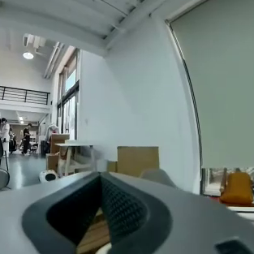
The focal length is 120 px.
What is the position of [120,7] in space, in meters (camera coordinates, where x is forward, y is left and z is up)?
(1.292, 0.004, 1.695)

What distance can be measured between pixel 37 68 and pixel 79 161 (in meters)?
6.358

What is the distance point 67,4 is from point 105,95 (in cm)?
153.2

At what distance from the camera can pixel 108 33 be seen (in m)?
1.786

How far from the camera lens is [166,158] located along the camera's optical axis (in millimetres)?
1248

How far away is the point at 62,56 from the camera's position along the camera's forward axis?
14.467ft

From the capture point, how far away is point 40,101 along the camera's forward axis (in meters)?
5.353

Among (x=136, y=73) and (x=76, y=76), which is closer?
(x=136, y=73)

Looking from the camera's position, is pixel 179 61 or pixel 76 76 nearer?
pixel 179 61

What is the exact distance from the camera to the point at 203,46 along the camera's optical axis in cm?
109.4

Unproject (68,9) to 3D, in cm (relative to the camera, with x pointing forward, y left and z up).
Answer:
(111.5, 73.6, 164.7)

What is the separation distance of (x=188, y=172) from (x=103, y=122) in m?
1.451

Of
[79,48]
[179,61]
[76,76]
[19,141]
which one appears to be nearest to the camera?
[179,61]

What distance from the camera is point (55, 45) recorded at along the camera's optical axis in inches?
155.96

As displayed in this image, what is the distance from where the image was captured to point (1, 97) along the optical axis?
3926 mm

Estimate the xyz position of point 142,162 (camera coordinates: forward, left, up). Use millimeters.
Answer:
(1421, -182, -410)

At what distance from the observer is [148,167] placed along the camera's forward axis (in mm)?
1371

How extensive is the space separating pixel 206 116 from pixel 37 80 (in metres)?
7.245

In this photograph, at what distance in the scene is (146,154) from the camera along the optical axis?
1400 mm

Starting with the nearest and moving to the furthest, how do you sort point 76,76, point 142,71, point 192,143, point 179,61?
point 192,143, point 179,61, point 142,71, point 76,76

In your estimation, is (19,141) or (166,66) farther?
(19,141)

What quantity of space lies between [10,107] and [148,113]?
6648 millimetres

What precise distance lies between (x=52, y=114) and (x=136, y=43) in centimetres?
525.7
